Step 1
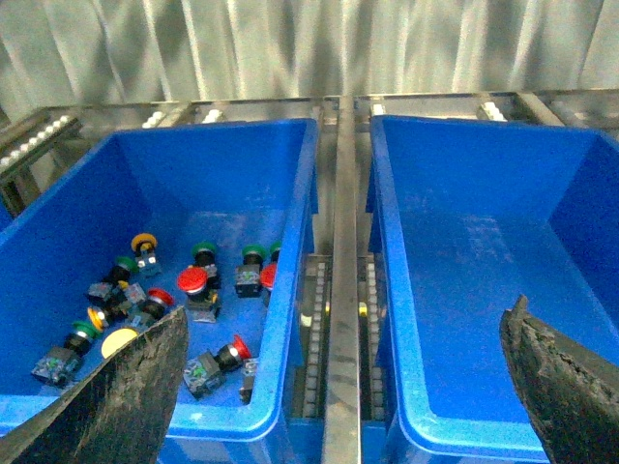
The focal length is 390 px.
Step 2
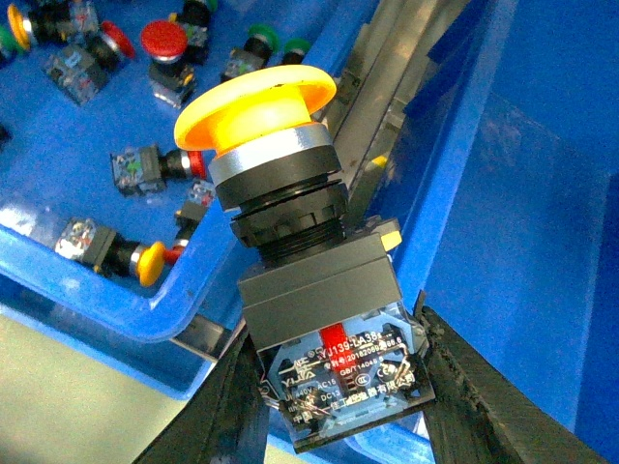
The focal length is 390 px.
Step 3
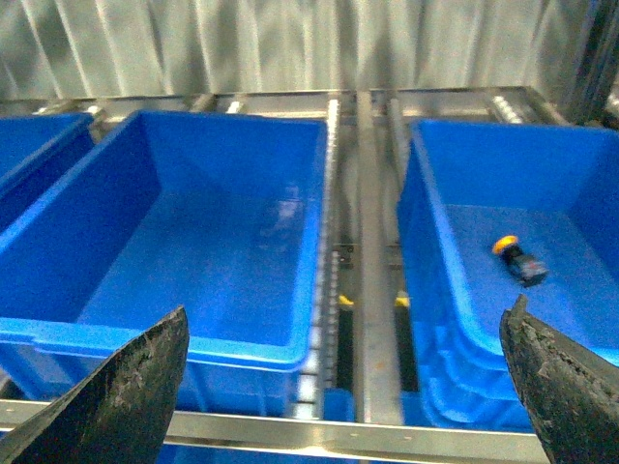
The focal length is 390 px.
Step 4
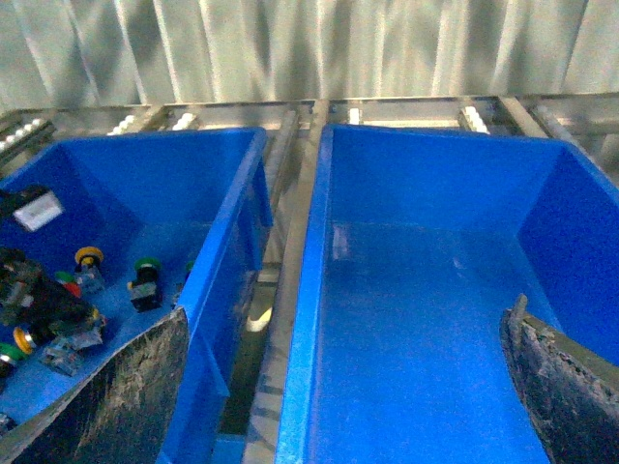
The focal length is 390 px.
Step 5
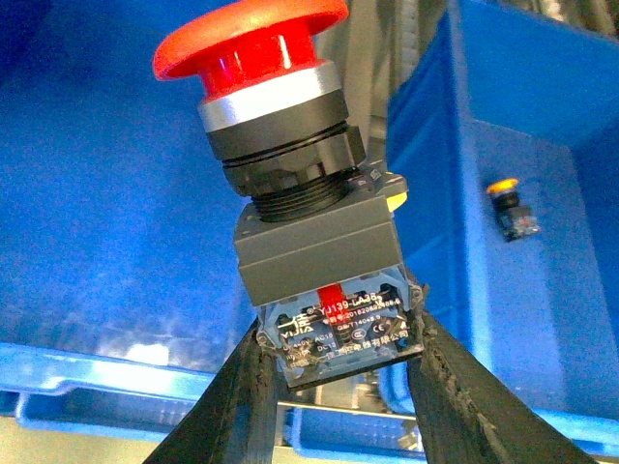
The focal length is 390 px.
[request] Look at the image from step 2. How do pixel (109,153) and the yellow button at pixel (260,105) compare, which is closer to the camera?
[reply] The yellow button at pixel (260,105)
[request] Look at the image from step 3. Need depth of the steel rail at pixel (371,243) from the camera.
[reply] 596 mm
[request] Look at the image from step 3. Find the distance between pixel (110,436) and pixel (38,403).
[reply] 429 mm
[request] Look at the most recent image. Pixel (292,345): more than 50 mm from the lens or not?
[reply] Yes
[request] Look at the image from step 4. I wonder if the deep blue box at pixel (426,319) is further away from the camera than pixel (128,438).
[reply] Yes
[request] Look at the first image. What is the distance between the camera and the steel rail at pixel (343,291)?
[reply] 516 mm
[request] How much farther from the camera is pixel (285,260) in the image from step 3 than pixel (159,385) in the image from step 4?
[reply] 550 mm
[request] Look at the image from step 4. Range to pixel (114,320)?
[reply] 497 mm
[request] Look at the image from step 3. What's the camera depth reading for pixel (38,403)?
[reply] 394 mm
